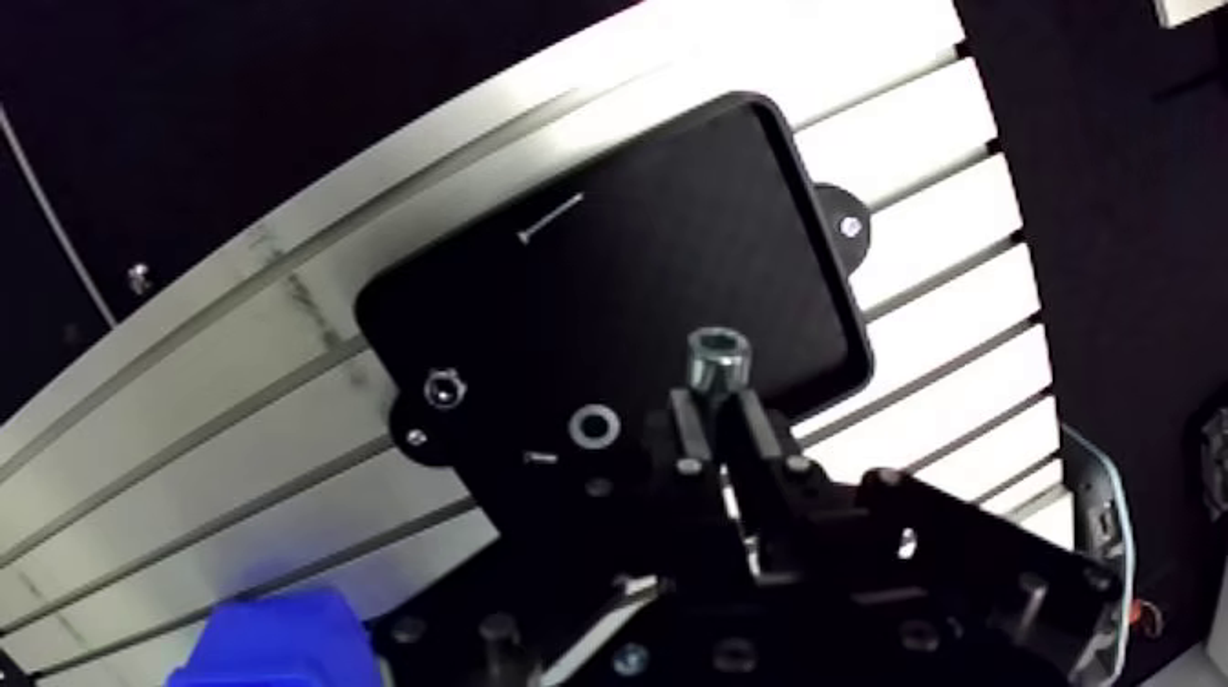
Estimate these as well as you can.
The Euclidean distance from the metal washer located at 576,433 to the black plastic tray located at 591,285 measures 7cm.
